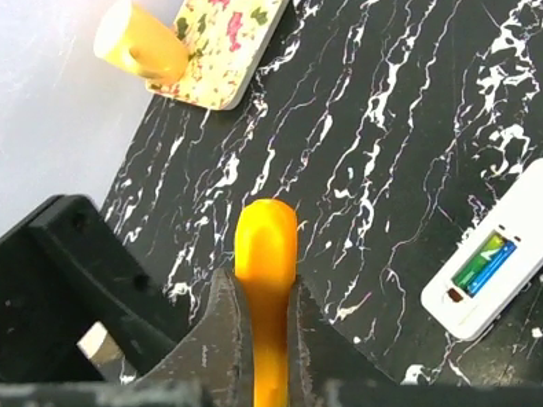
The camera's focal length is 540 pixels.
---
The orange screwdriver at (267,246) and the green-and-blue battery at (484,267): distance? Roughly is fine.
roughly 11 in
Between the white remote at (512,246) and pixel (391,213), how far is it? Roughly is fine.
roughly 4 in
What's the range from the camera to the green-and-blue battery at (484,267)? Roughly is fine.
roughly 14 in
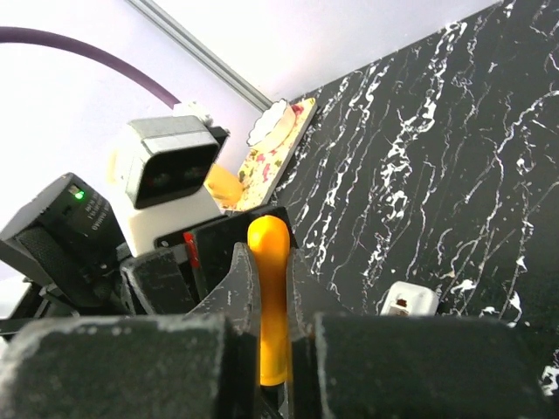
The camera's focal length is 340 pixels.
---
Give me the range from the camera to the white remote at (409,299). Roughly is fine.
roughly 13 in
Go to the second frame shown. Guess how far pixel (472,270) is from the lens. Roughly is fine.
roughly 12 in
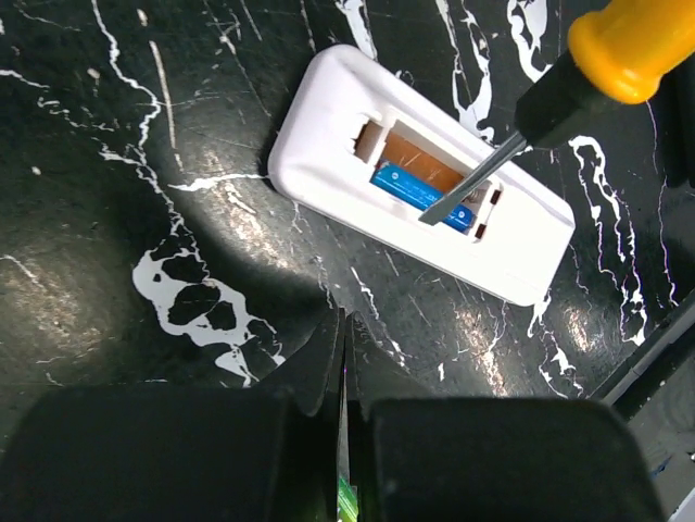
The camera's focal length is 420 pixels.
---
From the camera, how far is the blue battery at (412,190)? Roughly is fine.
roughly 5 in
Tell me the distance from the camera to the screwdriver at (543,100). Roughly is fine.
roughly 3 in
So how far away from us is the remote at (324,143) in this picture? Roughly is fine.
roughly 5 in
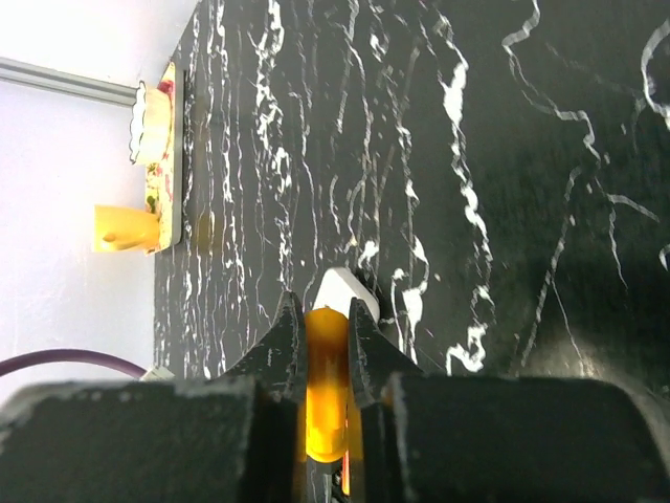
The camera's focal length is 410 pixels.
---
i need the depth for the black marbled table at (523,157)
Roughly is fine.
roughly 7 in
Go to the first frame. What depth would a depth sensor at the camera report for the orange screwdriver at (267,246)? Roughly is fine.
roughly 5 in
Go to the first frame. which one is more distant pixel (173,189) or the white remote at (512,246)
pixel (173,189)
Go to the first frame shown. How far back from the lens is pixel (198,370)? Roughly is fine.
roughly 3 in
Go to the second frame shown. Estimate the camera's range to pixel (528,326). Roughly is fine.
roughly 10 in
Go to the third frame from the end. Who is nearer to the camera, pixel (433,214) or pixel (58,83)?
pixel (433,214)
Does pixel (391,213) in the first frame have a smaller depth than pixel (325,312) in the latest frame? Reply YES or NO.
NO
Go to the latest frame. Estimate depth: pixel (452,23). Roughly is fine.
roughly 8 in
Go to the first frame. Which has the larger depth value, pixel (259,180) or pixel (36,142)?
pixel (36,142)
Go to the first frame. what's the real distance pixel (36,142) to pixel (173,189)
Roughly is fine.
roughly 9 in
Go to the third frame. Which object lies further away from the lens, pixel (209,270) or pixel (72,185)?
pixel (209,270)
